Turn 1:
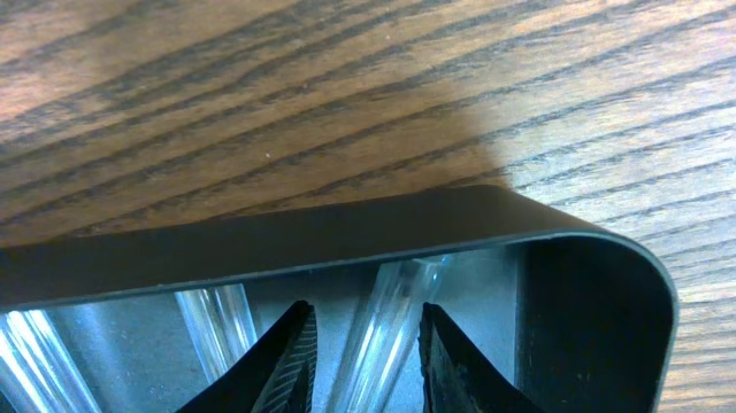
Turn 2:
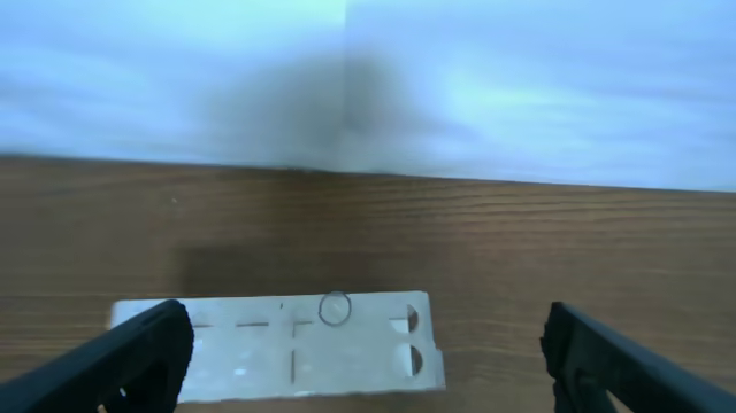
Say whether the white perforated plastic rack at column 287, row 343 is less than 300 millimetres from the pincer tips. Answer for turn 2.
Yes.
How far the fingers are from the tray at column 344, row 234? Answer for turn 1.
36 millimetres.
